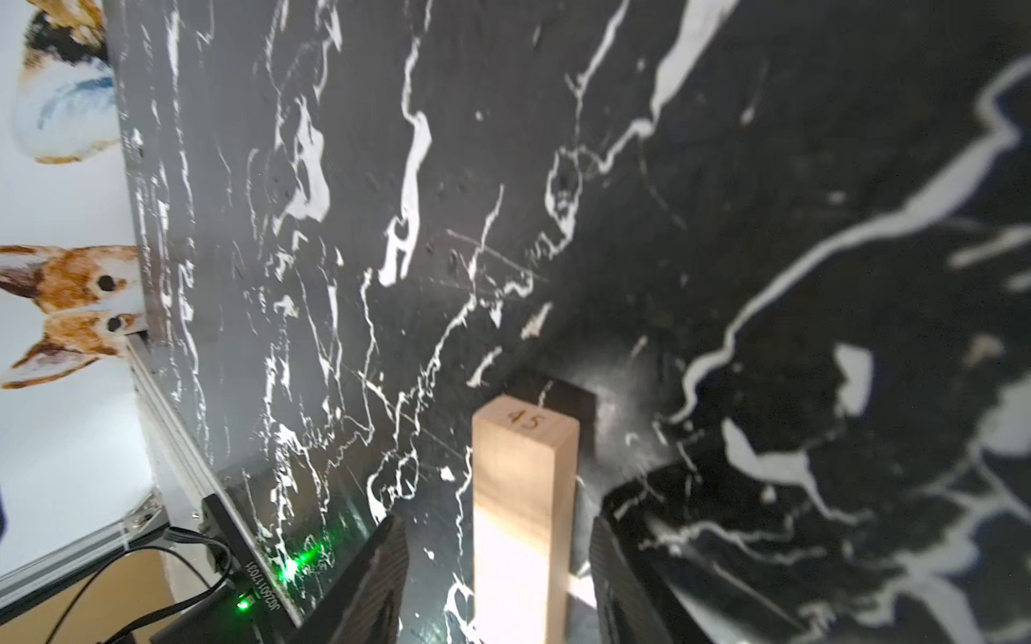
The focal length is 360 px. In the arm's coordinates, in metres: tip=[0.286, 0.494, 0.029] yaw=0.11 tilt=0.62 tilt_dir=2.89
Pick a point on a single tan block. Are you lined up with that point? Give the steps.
Single tan block: at (524, 502)
Going straight down, the gripper lands at: (502, 531)
Gap right in the picture ≈ 0.009 m
Gap up in the picture ≈ 0.014 m
Picture right, in the arm's axes = (cos(yaw), sin(yaw)) = (cos(0.11), sin(0.11)) = (0.994, 0.110)
Picture up, in the arm's axes = (-sin(yaw), cos(yaw)) = (-0.110, 0.994)
Move = gap right * picture right + gap up * picture up = 0.009 * (0.994, 0.110) + 0.014 * (-0.110, 0.994) = (0.007, 0.015) m
New position = tip + move = (0.286, 0.494) + (0.007, 0.015) = (0.293, 0.509) m
Length of the move = sqrt(0.007^2 + 0.015^2) = 0.017 m
Lined up (within 0.02 m)? 0.017 < 0.02, so yes
